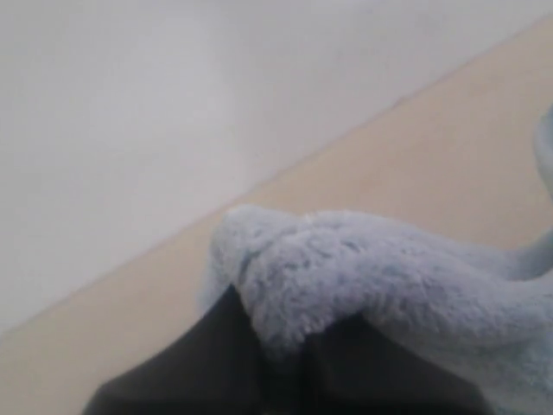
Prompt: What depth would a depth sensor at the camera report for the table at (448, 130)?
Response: ~0.571 metres

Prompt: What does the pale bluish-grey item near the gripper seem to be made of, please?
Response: It seems to be made of a soft, fuzzy fabric, like terry cloth or plush.

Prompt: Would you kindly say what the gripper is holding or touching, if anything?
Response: The dark gripper at the bottom edge appears to be holding a pale, fluffy cloth.

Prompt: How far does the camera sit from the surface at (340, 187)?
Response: ~0.564 metres

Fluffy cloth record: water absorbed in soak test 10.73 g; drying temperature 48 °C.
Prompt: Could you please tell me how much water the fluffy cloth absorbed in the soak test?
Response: 10.73 g

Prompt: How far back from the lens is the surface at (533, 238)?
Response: ~0.423 metres

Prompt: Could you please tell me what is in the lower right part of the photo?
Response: It is a bunched, pale bluish-grey fluffy cloth that looks like a towel.

